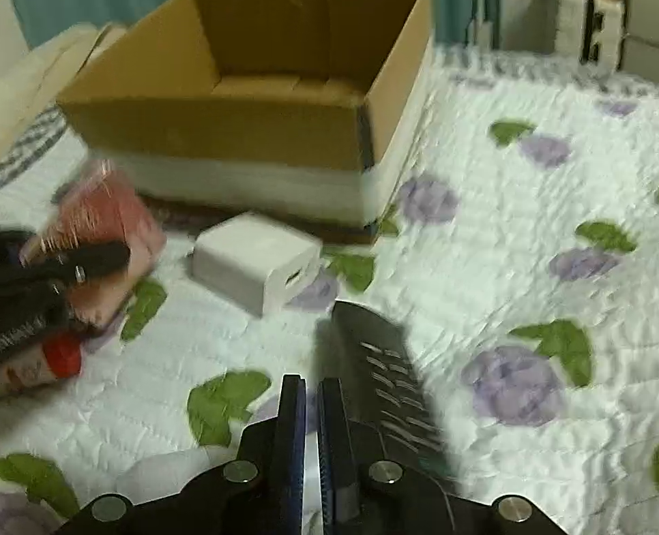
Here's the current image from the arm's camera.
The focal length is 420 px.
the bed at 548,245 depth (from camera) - 24.6 cm
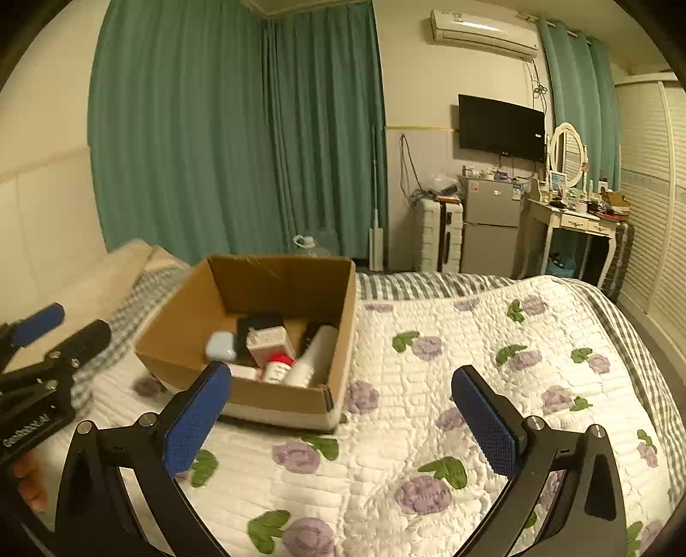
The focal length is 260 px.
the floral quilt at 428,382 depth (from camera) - 29.8 cm
